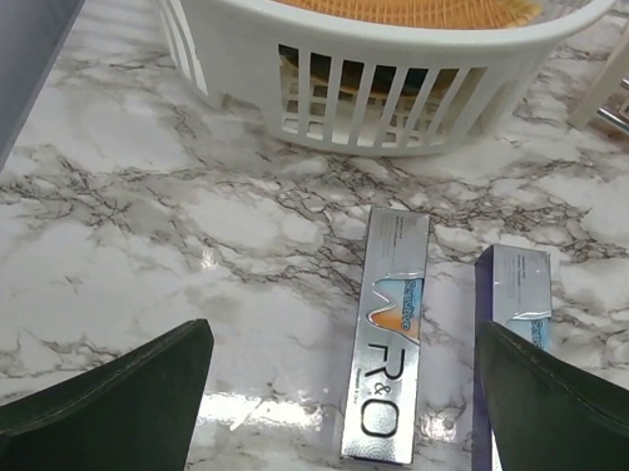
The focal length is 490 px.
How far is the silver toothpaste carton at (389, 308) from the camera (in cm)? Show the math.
Real span ≈ 18.2 cm
Edges: (375, 459), (399, 211)
Span in the image = √((399 - 375)² + (459 - 211)²) = 249 px
Distance from the camera = focal length × real span / span in the image = 490 × 18.2 / 249 = 35.8 cm
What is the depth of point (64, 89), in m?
0.44
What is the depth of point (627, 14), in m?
0.59
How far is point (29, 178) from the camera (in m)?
0.40
